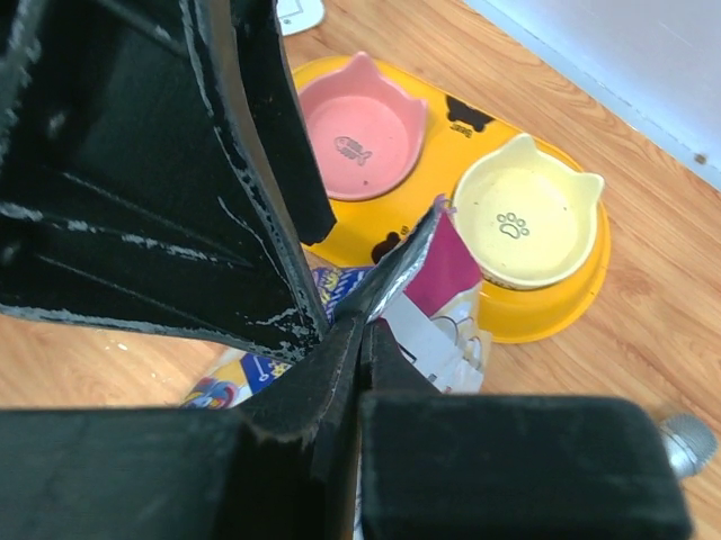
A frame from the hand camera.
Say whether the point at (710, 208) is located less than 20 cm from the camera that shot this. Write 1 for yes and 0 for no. 0
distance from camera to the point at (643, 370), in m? Approximately 0.446 m
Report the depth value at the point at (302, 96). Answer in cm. Approximately 44.7 cm
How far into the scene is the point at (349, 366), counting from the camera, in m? Approximately 0.106 m
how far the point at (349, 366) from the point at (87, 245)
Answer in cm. Approximately 6.0 cm
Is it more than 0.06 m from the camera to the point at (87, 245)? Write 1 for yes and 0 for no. 1
